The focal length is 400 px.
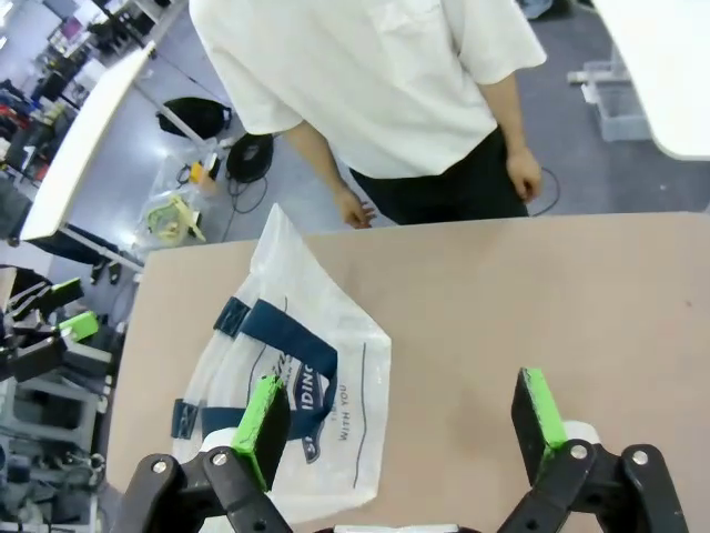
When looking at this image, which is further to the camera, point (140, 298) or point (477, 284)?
point (140, 298)

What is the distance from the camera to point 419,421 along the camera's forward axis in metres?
0.524

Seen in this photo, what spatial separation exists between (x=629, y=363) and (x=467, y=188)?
404 mm

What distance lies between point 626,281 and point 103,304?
3.061m

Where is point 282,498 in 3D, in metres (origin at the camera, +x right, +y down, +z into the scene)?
(-0.096, 0.274, 0.436)

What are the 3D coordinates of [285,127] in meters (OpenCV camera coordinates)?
(-0.124, -0.242, 0.626)

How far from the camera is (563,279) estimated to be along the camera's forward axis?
514mm

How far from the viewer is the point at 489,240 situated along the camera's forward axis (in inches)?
22.96

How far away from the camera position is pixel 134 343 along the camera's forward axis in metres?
0.832

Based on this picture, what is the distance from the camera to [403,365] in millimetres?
565

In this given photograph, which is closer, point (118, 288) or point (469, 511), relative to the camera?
point (469, 511)

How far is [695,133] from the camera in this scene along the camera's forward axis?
469 mm

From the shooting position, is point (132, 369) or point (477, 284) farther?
point (132, 369)

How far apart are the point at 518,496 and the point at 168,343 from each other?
715mm

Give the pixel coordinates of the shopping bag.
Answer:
[291, 368]

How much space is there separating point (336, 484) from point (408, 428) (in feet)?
0.417

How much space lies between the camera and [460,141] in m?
0.600

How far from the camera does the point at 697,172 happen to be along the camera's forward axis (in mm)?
1183
